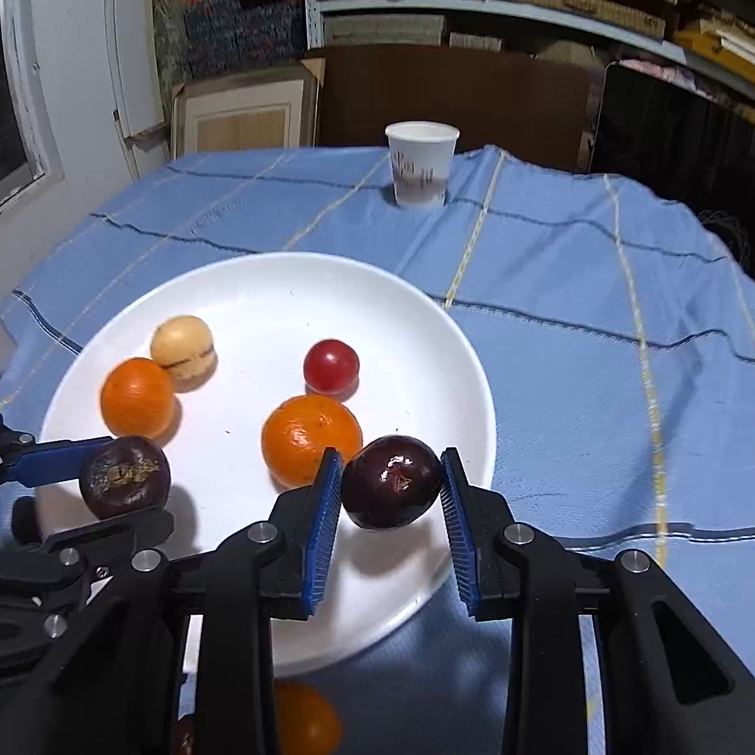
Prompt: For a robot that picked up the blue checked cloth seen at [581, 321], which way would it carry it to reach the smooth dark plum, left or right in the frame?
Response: left

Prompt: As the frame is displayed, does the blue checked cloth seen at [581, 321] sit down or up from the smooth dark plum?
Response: up

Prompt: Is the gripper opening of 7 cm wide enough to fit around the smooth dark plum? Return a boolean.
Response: true

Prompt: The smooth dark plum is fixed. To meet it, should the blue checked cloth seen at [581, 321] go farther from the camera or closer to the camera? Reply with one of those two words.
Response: closer

